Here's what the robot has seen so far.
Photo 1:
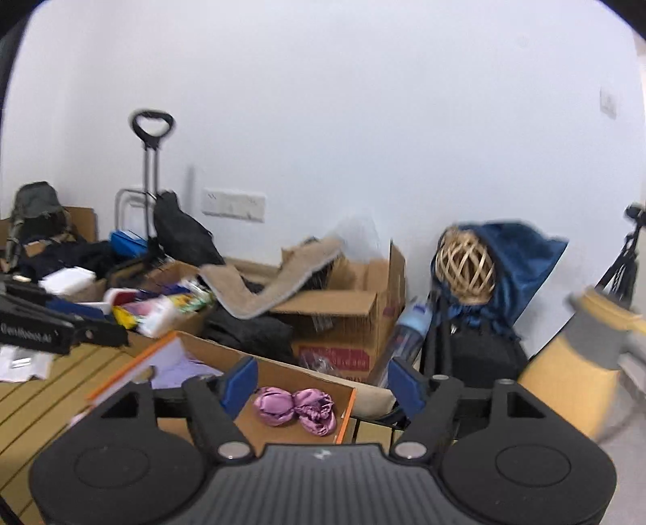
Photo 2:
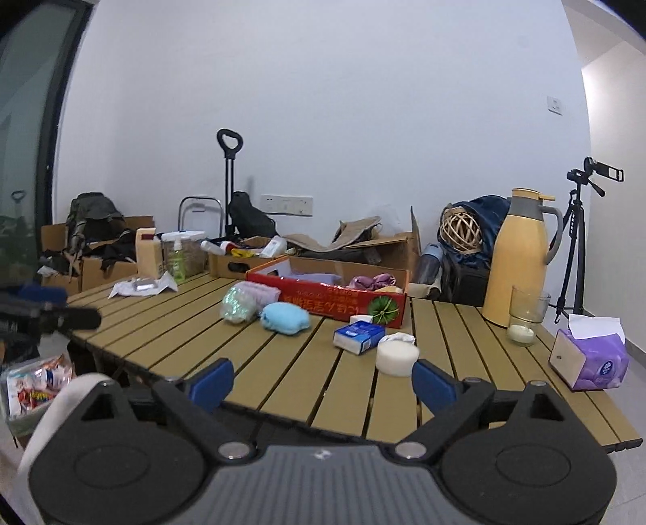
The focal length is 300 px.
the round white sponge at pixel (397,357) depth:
392 millimetres.
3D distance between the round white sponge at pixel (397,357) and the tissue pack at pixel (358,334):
85 millimetres.
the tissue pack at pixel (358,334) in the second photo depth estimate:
461 millimetres.
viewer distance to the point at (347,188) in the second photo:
1276 millimetres.
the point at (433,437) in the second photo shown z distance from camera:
62 millimetres.
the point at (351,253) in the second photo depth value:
835 millimetres.
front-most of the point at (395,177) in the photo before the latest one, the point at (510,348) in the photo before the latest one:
The point at (510,348) in the photo before the latest one.
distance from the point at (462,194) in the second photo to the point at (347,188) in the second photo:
512 millimetres.
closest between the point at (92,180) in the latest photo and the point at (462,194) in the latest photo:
The point at (462,194) in the latest photo.
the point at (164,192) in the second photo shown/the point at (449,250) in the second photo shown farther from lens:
The point at (164,192) in the second photo shown.
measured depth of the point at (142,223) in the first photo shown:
1110 millimetres.
